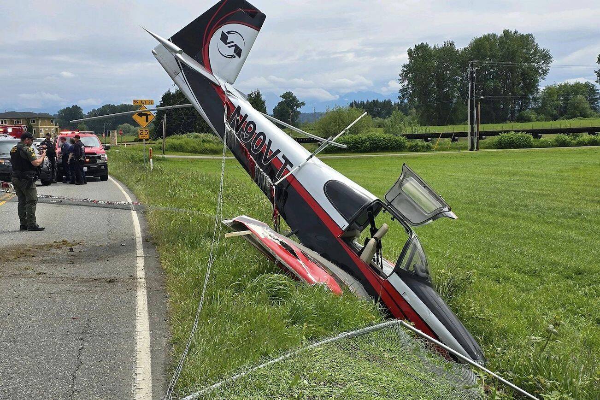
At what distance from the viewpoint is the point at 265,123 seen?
1096 cm

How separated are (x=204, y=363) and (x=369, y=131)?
208ft

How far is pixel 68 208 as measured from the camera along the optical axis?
1487 cm

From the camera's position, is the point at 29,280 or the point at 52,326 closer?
the point at 52,326

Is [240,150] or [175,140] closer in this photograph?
[240,150]

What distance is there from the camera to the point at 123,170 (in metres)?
27.4

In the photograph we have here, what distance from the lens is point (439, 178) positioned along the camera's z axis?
30453mm

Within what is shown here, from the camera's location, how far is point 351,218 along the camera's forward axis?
8.43 m

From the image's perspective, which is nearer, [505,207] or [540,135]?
[505,207]

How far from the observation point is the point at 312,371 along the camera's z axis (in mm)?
4578

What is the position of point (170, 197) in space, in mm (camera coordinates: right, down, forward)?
(-3871, -62, 15430)

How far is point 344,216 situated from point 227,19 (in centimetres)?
620

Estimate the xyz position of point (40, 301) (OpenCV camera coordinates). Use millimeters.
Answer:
(-3403, 1328, 6789)

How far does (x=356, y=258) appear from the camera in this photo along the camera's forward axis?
8.14 metres

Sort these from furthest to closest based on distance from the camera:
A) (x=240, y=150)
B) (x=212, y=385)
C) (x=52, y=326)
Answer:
1. (x=240, y=150)
2. (x=52, y=326)
3. (x=212, y=385)

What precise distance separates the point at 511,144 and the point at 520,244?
1756 inches

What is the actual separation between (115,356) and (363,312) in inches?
119

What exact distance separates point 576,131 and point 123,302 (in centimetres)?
7369

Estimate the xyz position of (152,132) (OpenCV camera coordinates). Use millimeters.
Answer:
(-18350, -8388, 64250)

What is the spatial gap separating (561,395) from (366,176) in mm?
27841

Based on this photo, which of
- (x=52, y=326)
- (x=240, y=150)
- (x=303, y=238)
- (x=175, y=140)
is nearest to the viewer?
(x=52, y=326)

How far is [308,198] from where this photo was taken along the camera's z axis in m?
9.30

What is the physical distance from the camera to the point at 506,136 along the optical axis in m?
55.9
